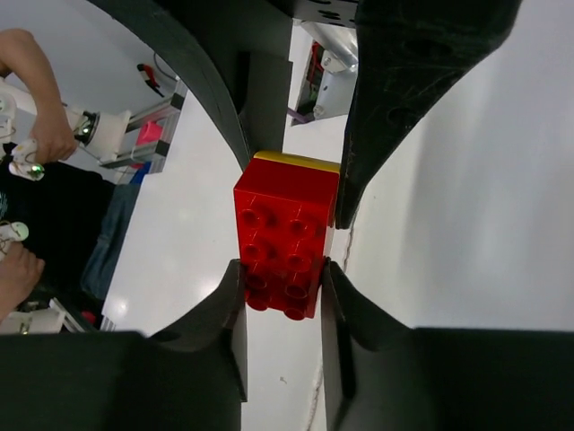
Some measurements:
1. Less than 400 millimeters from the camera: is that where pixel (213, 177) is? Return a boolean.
false
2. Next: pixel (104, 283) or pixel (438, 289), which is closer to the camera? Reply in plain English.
For pixel (104, 283) versus pixel (438, 289), closer to the camera is pixel (438, 289).
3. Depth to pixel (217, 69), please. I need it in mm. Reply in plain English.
The depth at pixel (217, 69) is 95 millimeters.
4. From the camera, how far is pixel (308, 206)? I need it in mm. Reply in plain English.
The z-distance from the camera to pixel (308, 206) is 111 millimeters.
